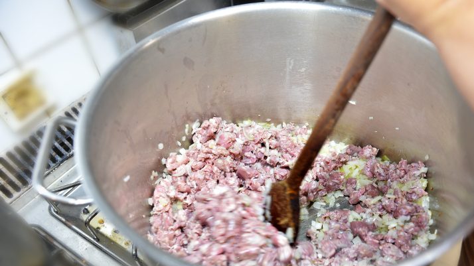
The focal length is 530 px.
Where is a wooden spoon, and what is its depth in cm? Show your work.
Pixel: (324, 126)
Edge pixels: (275, 225), (386, 10)
Apparent size = √((386 - 275)² + (225 - 10)²) = 242 px
True size ≈ 25.0 cm
Depth = focal length × true size / apparent size = 530 × 25.0 / 242 = 54.8 cm
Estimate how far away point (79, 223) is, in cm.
65.4
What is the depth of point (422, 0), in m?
0.44
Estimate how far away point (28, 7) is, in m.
0.63
